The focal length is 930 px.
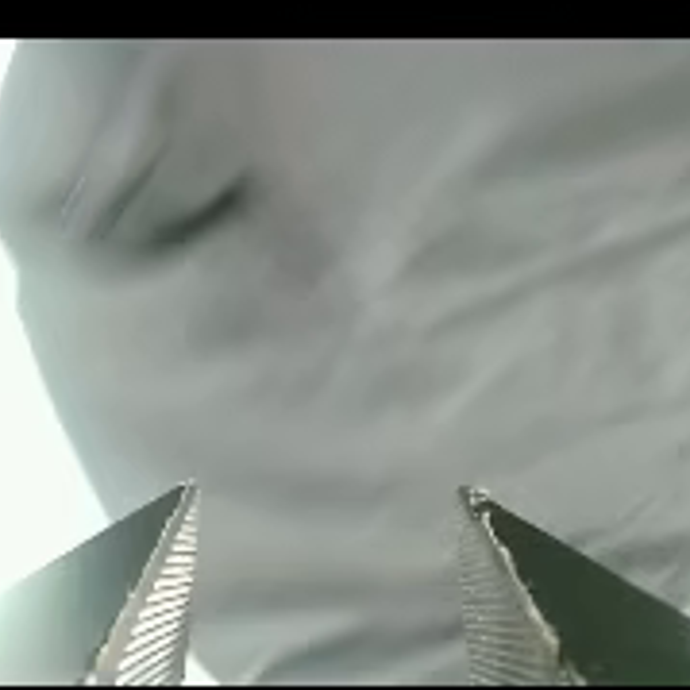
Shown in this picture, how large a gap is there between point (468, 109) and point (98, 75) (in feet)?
0.27

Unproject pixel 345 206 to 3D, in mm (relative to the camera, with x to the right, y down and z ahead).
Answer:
(0, -34, 225)

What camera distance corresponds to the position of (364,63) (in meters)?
0.20

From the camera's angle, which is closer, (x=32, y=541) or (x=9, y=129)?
(x=9, y=129)

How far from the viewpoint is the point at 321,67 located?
0.645 feet

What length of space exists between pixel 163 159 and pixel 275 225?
0.110 ft

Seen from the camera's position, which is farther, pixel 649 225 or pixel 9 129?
pixel 649 225

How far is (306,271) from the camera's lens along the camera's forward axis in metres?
0.24

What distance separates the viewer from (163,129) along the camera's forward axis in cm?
19.5

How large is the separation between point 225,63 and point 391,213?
0.197 ft

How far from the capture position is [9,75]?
0.579ft

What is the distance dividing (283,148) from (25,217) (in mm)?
58

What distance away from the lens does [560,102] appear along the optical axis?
0.728 feet

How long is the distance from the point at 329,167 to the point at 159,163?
39 mm

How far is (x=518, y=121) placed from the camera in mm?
222

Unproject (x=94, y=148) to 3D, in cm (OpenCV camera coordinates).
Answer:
(-5.2, -4.0, 19.2)

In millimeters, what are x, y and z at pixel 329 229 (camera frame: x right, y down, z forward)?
(-4, -28, 229)

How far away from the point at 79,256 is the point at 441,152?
0.09 meters

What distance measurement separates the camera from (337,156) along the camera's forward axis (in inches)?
8.39

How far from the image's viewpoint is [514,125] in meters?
0.22
